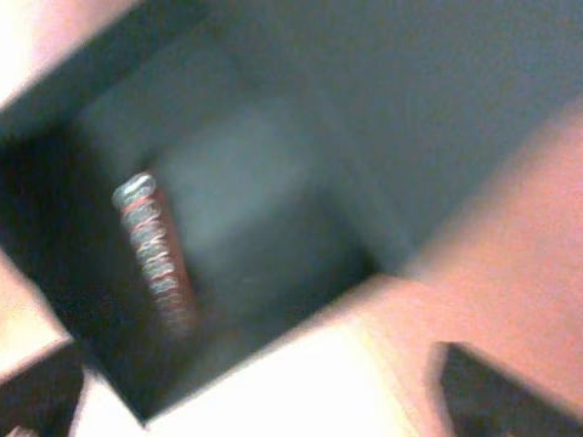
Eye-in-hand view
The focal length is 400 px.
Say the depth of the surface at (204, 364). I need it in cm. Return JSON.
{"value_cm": 26.4}
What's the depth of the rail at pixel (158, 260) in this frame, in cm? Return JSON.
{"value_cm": 26.4}
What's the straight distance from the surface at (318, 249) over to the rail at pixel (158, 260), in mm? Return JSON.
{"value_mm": 114}
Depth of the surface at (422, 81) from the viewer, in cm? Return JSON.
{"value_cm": 22.4}
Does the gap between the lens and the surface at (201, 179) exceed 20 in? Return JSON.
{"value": false}
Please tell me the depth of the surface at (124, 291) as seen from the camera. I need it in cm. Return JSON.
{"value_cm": 28.4}
